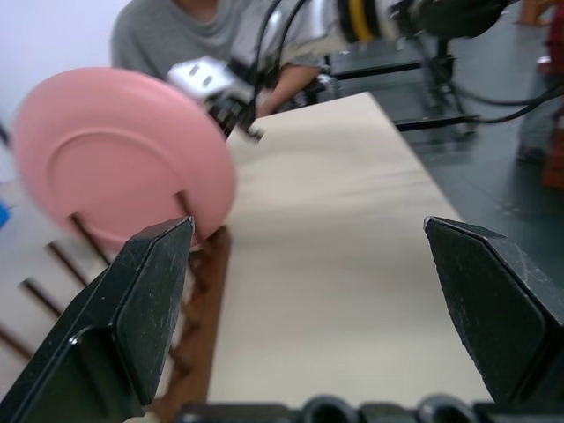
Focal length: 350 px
nearest to cam (the spot at x=535, y=326|the spot at x=238, y=391):
spot at x=535, y=326
front-most of the spot at x=18, y=379, the spot at x=452, y=304:
spot at x=18, y=379
camera proximity the spot at x=213, y=30 vs the spot at x=143, y=136:
spot at x=143, y=136
distance from camera to the spot at x=551, y=285 (centimetres):
6.5
the spot at x=238, y=391 distance from the spot at x=551, y=285 (centimetres):
23.0
